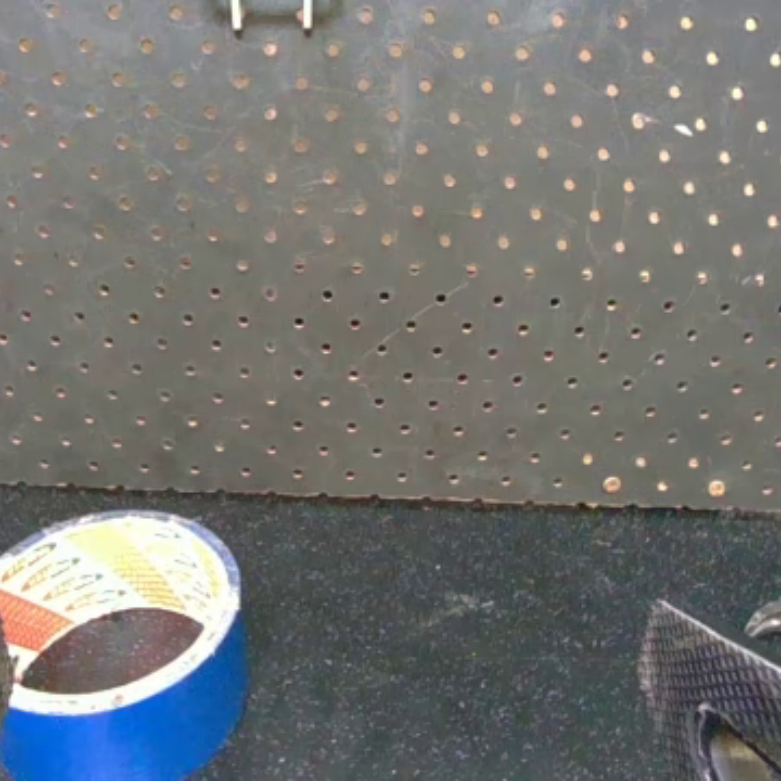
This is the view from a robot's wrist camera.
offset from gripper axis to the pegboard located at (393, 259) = Right: 3 cm and down: 2 cm.
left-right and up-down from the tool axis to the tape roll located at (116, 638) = Left: 9 cm and down: 15 cm.
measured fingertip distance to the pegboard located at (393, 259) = 24 cm.
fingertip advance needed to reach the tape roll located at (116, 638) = 13 cm.
